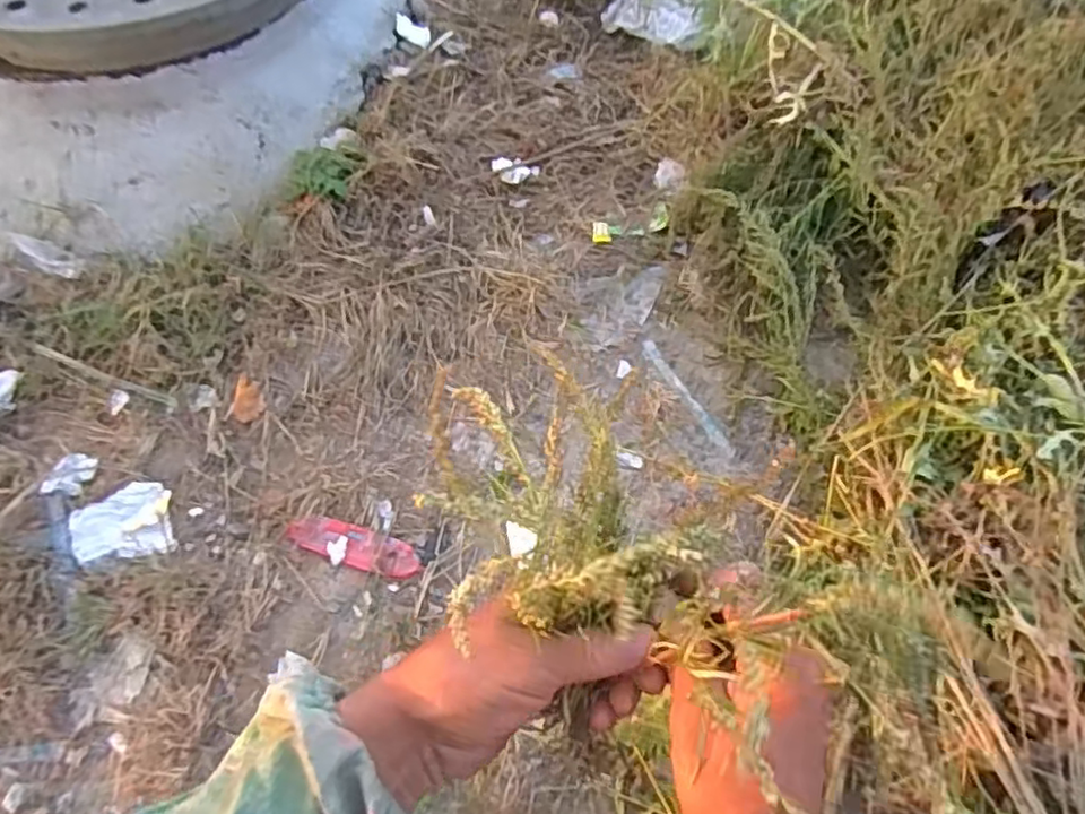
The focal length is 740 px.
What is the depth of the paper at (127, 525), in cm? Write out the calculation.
Opposite edges: (68, 532), (169, 515)
Physical size ≈ 13.9 cm
Size in pixels = √((169 - 68)² + (532 - 515)²) = 102 px
Depth = focal length × physical size / size in pixels = 740 × 13.9 / 102 = 100.8 cm
